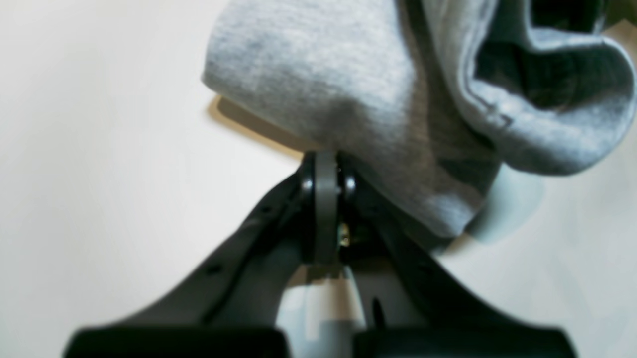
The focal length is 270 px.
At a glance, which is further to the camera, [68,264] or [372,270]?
[68,264]

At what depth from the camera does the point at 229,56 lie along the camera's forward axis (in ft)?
0.35

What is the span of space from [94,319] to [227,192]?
7.5cm

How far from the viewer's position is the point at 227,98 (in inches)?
4.71

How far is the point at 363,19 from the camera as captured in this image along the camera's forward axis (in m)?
0.10

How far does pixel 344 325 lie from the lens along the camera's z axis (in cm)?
11.2

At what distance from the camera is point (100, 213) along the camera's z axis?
11.9 centimetres

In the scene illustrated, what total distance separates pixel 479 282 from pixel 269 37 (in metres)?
0.13

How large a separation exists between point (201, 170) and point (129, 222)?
0.125 feet

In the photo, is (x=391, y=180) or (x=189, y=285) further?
(x=391, y=180)

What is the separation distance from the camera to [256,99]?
0.368 feet

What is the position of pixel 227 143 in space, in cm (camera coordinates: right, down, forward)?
(-4.5, -1.8, 12.7)

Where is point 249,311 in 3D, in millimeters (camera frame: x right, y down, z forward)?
(-18, 32, 67)

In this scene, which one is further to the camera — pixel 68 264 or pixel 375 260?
pixel 68 264

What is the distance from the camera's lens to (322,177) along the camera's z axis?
0.09 m

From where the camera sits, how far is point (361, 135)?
4.11 inches

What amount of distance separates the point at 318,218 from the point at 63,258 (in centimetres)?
11.5

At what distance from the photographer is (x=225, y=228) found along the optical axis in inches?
4.63

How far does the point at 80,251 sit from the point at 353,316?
0.395 feet

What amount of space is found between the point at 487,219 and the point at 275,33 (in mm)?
115

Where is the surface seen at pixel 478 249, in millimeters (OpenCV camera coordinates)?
(66, 29, 114)
